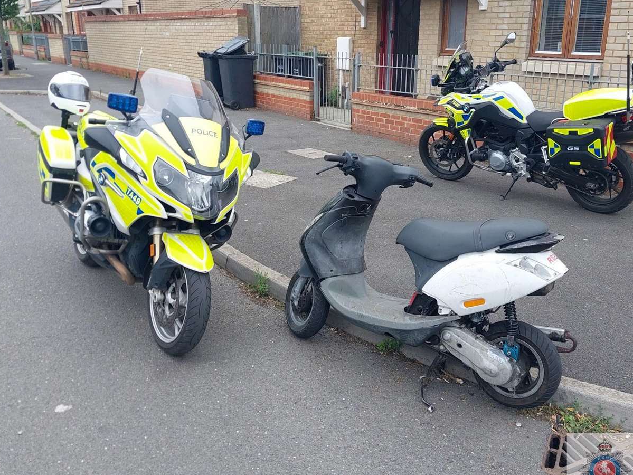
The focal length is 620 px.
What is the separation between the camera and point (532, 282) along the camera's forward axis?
9.75ft

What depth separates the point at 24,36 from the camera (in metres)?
37.8

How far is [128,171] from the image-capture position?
3.80m

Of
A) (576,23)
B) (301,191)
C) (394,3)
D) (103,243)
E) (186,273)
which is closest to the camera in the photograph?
(186,273)

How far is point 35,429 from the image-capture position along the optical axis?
324 cm

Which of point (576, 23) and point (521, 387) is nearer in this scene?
point (521, 387)

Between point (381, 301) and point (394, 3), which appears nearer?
point (381, 301)

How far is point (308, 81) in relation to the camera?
12.4 meters

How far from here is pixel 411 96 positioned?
11.0 metres

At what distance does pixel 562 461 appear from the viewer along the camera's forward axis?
2955 mm

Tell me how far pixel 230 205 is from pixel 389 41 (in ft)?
35.2

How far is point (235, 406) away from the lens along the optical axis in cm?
343

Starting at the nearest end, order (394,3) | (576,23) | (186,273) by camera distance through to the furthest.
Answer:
1. (186,273)
2. (576,23)
3. (394,3)

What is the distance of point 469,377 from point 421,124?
6.66m

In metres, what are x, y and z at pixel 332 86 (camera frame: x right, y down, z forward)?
(0.36, -3.43, 14.06)

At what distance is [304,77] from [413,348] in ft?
31.5

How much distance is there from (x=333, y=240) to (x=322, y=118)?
8.70 metres

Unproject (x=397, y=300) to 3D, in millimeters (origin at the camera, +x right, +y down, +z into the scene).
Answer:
(513, 394, 3920)

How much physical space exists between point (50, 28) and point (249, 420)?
1681 inches

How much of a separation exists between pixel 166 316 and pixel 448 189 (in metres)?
4.58

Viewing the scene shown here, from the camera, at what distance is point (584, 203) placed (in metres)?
6.57

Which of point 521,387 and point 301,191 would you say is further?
point 301,191

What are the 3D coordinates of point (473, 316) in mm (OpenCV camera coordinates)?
(825, 415, 3260)
